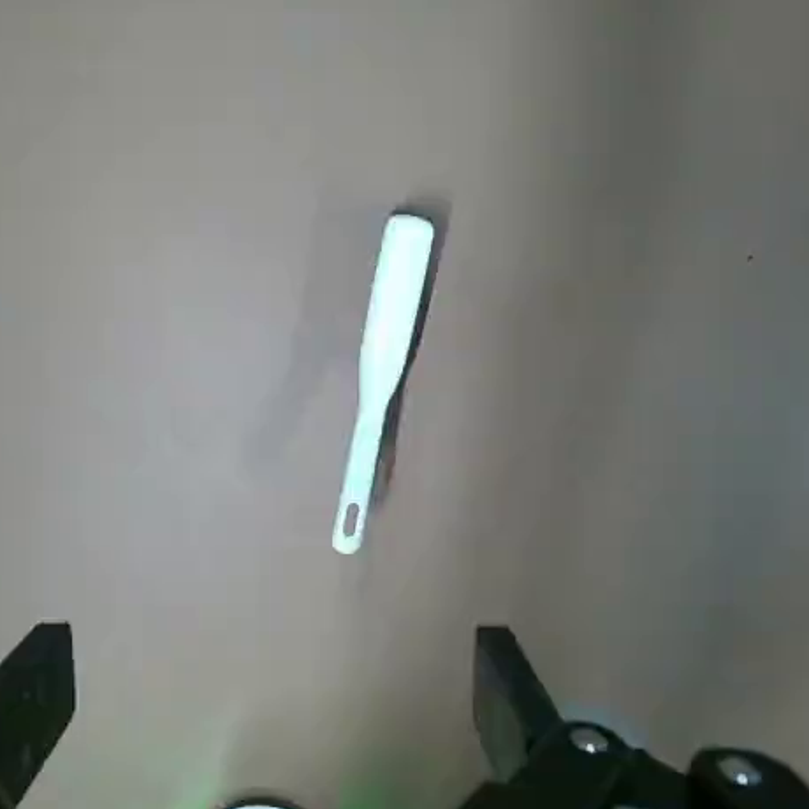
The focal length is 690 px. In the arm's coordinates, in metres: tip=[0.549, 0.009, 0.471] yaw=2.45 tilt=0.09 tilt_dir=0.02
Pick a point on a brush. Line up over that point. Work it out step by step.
Brush: at (382, 378)
Where the gripper would land: (349, 376)
Gap right in the image ≈ 0.028 m
Gap up in the image ≈ 0.004 m
Image right, in the arm's axes = (cos(yaw), sin(yaw)) = (cos(2.45), sin(2.45)) = (-0.770, 0.638)
Image up, in the arm's axes = (-sin(yaw), cos(yaw)) = (-0.638, -0.770)
Move = gap right · image right + gap up · image up = 0.028 · (-0.770, 0.638) + 0.004 · (-0.638, -0.770) = (-0.024, 0.015) m
Target = tip + move = (0.549, 0.009) + (-0.024, 0.015) = (0.525, 0.024) m
Length of the move = √((-0.024)² + 0.015²) = 0.028 m
Already lined up (within 0.02 m)? 0.028 ≥ 0.02, so no
